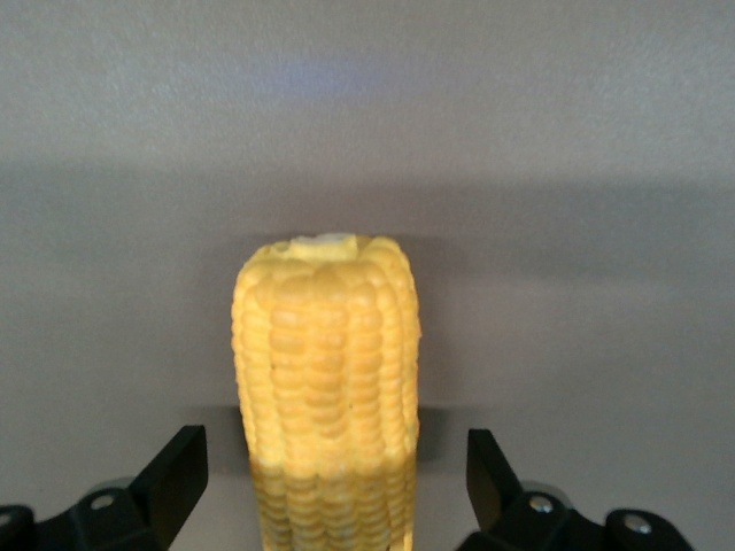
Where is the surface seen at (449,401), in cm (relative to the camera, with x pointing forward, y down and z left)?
(15.3, 4.3, -2.7)

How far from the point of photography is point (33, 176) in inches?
5.28

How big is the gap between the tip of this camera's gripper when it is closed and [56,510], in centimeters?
11.2

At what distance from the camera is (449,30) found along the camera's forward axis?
122 mm

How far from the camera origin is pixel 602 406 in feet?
0.50

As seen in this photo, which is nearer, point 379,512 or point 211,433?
point 379,512

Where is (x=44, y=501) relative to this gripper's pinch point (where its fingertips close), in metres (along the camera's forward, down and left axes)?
(0.003, 0.025, 0.112)

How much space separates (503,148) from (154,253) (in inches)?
4.41

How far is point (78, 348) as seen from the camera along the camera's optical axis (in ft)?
0.49

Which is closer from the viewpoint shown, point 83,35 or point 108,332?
point 83,35

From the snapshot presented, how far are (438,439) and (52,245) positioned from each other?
0.14 m

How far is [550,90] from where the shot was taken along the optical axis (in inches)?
4.95

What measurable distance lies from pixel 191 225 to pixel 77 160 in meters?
0.04

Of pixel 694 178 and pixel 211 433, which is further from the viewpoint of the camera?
pixel 211 433

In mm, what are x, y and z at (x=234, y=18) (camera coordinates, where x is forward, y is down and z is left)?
(122, -72, 38)

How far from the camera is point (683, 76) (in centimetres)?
12.4

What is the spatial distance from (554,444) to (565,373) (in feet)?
0.09

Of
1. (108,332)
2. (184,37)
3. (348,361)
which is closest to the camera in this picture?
(348,361)

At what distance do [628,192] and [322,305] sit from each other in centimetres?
10.1

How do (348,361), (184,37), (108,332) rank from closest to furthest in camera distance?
(348,361)
(184,37)
(108,332)

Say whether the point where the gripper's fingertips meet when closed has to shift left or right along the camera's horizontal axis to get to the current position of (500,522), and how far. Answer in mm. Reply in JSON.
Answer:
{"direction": "right", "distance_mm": 39}

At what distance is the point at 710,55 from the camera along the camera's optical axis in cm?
12.3

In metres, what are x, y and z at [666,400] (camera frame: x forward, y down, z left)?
(0.151, 0.042, -0.102)

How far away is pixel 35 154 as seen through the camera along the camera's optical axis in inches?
5.21

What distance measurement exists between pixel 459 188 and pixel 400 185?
1.8cm

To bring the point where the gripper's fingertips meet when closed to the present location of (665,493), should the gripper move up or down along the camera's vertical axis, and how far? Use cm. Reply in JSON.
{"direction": "down", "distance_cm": 1.9}

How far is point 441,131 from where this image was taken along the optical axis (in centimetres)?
12.9
